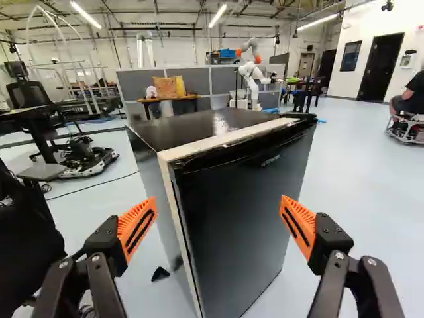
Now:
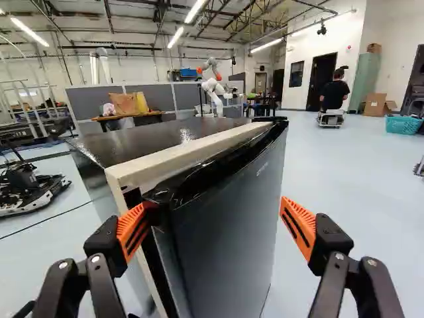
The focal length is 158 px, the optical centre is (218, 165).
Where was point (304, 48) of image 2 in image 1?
[363, 25]
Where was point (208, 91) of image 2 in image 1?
[245, 76]
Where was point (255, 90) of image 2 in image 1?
[298, 73]
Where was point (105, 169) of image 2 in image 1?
[157, 152]
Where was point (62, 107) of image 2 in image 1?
[112, 87]
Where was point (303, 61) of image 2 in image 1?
[360, 42]
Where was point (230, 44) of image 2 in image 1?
[275, 20]
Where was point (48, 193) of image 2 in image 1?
[101, 162]
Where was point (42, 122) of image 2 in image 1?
[96, 101]
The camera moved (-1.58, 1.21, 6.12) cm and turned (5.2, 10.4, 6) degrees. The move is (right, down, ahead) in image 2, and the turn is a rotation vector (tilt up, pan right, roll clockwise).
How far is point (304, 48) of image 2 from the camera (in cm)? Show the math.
In image 1: (363, 25)
Lens distortion: too large to triangulate
Depth by eye ≈ 613.3 cm
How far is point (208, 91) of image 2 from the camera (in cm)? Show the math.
In image 1: (245, 76)
Lens distortion: small
Corrected for the turn = (245, 76) rotated by (-5.2, -10.4, -6) degrees = (207, 94)
Disparity in y = 94 − 91 = 3 px, too small to triangulate
Depth by eye ≈ 264.8 cm
